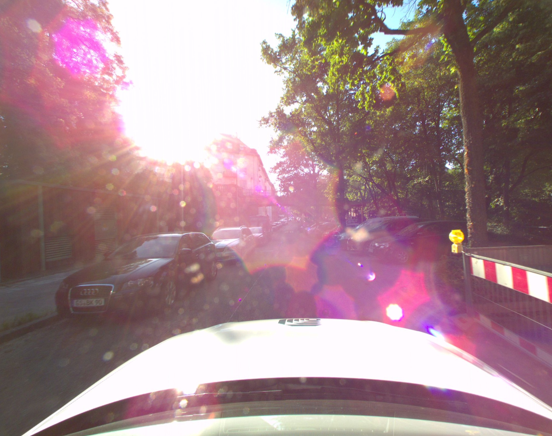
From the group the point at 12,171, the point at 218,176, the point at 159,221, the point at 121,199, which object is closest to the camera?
the point at 121,199

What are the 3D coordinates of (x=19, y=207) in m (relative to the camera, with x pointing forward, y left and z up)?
(8.24, 7.46, 0.29)

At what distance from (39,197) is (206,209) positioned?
39.5 ft

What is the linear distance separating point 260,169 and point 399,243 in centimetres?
6083

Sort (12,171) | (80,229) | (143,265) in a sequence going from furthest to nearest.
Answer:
(12,171) > (80,229) > (143,265)

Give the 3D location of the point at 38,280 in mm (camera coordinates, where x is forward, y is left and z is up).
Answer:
(7701, 6513, -1717)

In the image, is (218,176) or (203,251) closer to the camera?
(203,251)

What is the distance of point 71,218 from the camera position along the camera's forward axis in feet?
32.8

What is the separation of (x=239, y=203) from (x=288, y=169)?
1545cm

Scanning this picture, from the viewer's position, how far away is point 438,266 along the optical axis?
186 inches

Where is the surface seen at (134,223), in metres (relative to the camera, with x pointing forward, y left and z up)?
(13.63, 7.02, -0.31)

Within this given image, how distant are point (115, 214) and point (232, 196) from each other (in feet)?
91.0

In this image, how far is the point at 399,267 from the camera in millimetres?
8113

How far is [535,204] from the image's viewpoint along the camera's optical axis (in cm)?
1203

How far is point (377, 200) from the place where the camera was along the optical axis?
139 feet

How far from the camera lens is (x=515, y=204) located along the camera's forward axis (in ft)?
40.6

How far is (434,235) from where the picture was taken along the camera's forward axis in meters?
8.65

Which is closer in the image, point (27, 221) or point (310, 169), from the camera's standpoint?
point (27, 221)

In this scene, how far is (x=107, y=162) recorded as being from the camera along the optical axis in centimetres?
2446

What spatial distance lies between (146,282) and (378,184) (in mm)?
26823

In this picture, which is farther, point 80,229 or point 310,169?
point 310,169

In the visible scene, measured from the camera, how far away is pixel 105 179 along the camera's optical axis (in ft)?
81.4

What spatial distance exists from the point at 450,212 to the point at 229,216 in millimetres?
28974
